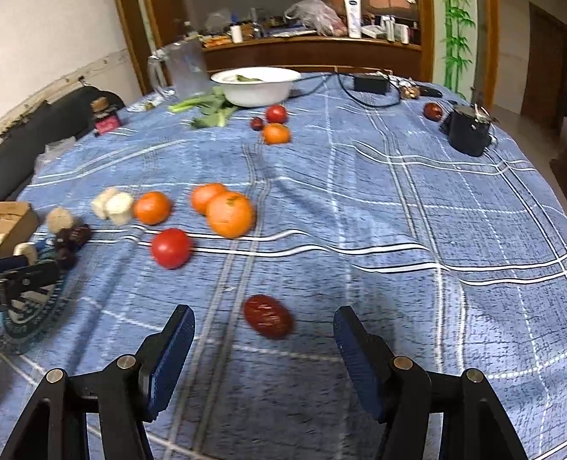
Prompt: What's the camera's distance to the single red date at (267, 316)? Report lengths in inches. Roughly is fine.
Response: 5 inches

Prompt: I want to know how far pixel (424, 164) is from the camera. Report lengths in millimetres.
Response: 263 millimetres

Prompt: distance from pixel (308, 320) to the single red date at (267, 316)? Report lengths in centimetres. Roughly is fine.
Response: 3 centimetres

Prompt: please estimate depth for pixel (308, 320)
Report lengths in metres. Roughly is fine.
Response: 0.15 metres

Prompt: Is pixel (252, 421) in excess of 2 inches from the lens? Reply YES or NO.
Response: YES

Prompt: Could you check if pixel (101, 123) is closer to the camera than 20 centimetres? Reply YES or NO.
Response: NO

